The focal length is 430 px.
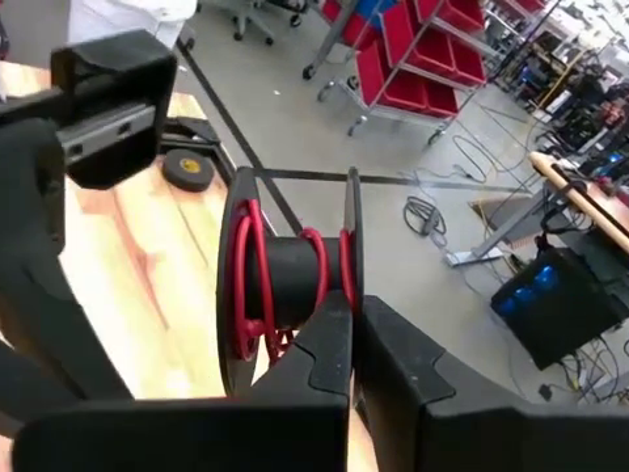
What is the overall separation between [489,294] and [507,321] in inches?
7.92

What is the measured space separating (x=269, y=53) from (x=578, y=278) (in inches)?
107.54

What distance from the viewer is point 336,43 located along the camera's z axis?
3547 millimetres

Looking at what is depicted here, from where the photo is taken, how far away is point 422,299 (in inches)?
85.33

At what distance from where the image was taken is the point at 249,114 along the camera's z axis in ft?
8.433

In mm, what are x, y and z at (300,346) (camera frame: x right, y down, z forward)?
(-2, 19, 74)

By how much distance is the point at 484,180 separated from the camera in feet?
13.116

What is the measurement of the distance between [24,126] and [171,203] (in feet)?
1.669

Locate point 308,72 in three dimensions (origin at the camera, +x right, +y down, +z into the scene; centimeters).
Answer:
(-4.8, -131.9, 343.4)

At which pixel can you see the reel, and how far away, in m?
(351, 256), 0.108 m

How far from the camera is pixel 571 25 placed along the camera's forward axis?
16.585ft

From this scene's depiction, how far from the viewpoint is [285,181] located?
2.268 metres

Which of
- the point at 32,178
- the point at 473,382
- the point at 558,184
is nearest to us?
the point at 473,382

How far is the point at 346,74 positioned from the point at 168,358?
10.873 ft

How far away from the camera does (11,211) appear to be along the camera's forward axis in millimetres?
98

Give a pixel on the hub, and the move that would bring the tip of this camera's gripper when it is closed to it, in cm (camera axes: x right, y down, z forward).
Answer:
(287, 282), offset (-1.8, -0.6, 0.7)

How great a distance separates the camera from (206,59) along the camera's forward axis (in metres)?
2.786

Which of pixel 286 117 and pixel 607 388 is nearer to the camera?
pixel 607 388

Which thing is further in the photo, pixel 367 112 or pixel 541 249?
pixel 367 112
